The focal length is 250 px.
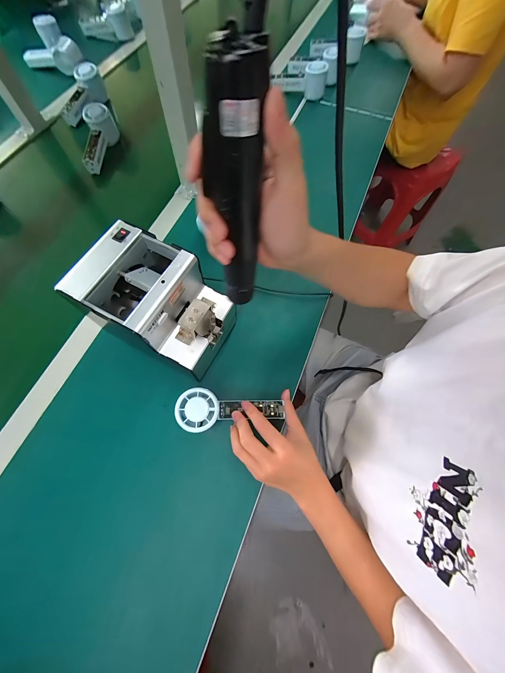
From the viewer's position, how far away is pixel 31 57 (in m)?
0.68

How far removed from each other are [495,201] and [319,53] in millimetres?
1374

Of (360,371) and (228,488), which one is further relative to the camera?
(360,371)

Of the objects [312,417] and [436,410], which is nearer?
[436,410]

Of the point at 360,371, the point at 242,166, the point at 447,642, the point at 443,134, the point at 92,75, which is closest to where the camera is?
the point at 242,166

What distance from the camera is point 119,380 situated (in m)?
0.47

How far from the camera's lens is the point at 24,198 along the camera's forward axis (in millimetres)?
615

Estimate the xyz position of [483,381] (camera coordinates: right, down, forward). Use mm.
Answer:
(212, 43, 235)

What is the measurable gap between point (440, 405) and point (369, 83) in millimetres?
1002

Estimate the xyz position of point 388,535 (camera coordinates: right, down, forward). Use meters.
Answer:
(0.151, 0.225, 0.279)

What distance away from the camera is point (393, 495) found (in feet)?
0.91

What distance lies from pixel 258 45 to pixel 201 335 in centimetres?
27.3

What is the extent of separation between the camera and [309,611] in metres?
0.86

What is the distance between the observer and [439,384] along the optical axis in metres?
0.28

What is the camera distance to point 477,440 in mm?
217

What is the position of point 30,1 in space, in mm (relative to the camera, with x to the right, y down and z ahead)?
(-734, -1098, 825)

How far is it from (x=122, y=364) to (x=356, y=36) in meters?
1.07

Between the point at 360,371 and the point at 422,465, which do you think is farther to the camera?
the point at 360,371

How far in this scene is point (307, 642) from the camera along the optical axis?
0.82 m

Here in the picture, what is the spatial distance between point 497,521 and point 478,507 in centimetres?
1.4

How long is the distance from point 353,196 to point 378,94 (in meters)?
0.28

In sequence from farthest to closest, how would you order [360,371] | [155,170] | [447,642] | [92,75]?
[155,170] > [92,75] > [360,371] > [447,642]

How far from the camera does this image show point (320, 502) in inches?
13.19
